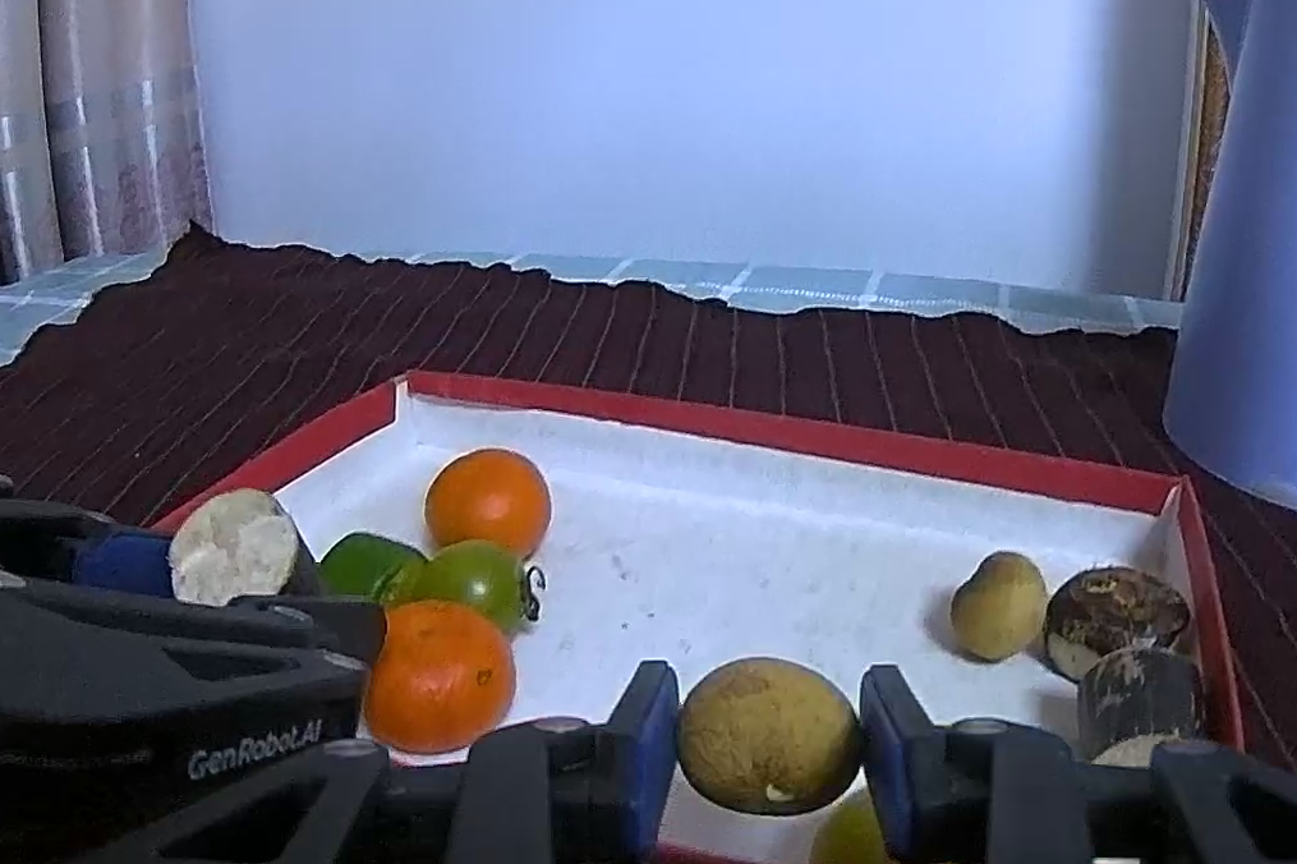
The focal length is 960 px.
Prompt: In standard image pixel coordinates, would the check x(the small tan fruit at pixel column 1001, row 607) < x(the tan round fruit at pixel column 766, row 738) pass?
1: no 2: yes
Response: 1

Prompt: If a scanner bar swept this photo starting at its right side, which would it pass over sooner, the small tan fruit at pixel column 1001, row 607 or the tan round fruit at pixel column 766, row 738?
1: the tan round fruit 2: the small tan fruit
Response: 2

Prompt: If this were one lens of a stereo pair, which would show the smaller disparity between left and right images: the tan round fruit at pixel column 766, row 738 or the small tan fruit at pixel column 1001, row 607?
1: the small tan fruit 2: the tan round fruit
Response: 1

